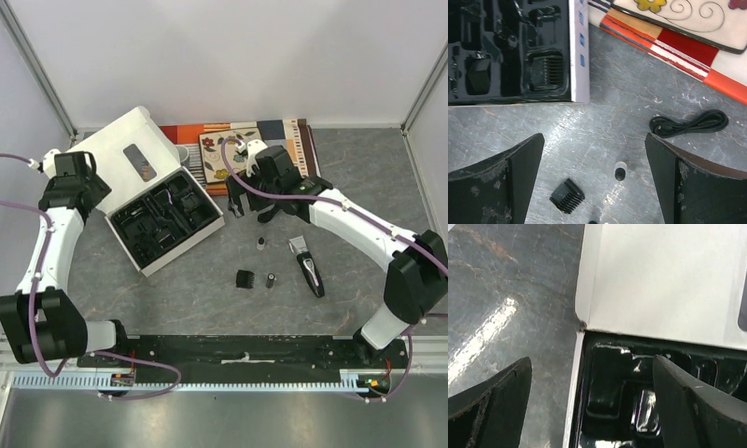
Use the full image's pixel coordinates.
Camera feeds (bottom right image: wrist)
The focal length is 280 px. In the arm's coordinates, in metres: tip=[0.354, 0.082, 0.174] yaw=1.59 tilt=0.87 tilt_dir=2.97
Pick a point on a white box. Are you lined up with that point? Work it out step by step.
White box: pixel (668, 251)
Where the gripper would land, going straight down: (561, 342)
Error right in the image ≈ 0.089 m
Error up in the image ≈ 0.085 m
Image right, in the arm's axes = (cos(yaw), sin(yaw)) = (cos(1.59), sin(1.59)) = (-0.019, 1.000)
Image up, in the arm's axes = (-sin(yaw), cos(yaw)) = (-1.000, -0.019)
Move = error right × image right + error up × image up = 0.089 × (-0.019, 1.000) + 0.085 × (-1.000, -0.019) = (-0.087, 0.087) m
Goal = tip + move = (0.354, 0.082) + (-0.087, 0.087) = (0.267, 0.169) m
Distance to move = √((-0.087)² + 0.087²) = 0.123 m
Lined up (within 0.02 m)? 0.123 ≥ 0.02, so no
